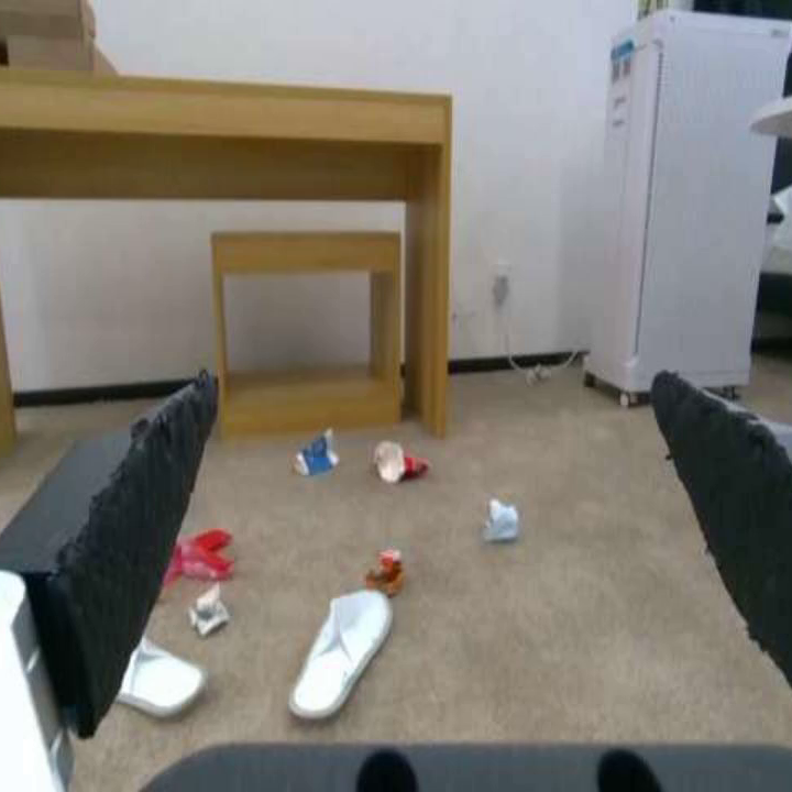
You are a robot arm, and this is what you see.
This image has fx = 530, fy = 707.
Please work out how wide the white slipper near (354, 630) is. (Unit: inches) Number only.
3.6
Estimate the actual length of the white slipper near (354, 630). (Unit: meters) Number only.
0.221
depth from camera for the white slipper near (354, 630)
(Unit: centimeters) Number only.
85.8
